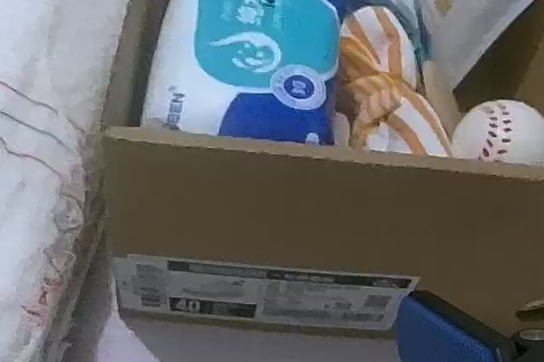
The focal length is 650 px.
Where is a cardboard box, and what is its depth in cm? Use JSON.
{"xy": [218, 229], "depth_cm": 21.3}
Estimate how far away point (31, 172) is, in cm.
25.2
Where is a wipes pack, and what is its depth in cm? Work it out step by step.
Position in the image: (247, 42)
Opposite edges: (158, 41), (336, 67)
Apparent size = sqrt((336 - 158)**2 + (67 - 41)**2) = 180 px
Actual size ~ 7.0 cm
Depth = focal length * actual size / apparent size = 650 * 7.0 / 180 = 25.3 cm
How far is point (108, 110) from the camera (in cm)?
20.0
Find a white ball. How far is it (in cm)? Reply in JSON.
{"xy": [507, 132], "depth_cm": 27.4}
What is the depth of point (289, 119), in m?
0.23
